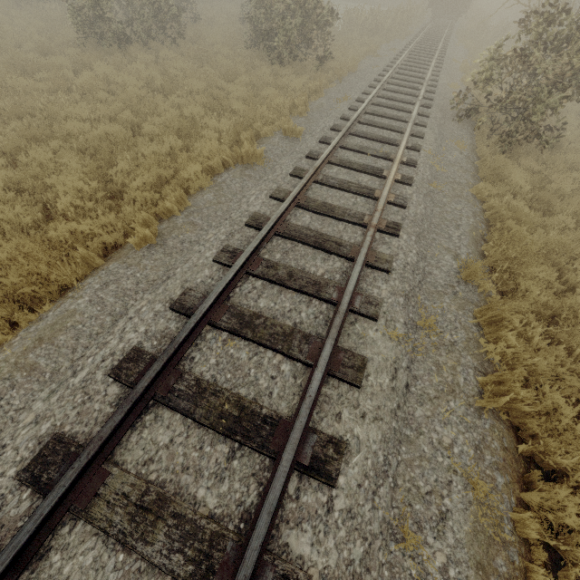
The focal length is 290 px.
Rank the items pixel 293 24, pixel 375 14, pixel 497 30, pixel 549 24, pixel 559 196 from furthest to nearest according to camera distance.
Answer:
1. pixel 497 30
2. pixel 375 14
3. pixel 293 24
4. pixel 549 24
5. pixel 559 196

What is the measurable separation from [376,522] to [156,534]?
1.81 meters

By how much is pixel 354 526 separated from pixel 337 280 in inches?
111

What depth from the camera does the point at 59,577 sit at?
2.09 meters

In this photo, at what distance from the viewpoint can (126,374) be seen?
120 inches

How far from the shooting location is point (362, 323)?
12.5 feet

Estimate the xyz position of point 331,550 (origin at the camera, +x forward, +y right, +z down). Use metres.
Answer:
(2.32, 0.33, 2.08)

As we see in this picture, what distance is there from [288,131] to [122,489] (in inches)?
321

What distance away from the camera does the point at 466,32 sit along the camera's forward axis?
23.7 metres

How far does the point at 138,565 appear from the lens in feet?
7.10

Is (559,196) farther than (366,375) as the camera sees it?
Yes

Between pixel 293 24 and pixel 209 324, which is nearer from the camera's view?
pixel 209 324

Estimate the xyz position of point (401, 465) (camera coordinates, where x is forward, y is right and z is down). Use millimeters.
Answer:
(2895, 1117, 1750)

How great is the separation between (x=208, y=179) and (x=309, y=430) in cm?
526

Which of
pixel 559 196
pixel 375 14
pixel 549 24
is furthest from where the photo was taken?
pixel 375 14

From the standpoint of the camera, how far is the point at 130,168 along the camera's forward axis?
693 cm

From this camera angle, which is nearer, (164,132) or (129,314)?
(129,314)

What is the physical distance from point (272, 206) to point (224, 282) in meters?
2.26

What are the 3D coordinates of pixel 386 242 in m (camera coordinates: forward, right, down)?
(4.98, 1.66, -0.82)

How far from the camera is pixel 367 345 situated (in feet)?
11.8

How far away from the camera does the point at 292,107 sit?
952cm

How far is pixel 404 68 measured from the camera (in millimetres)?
13734

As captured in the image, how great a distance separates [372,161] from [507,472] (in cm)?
638
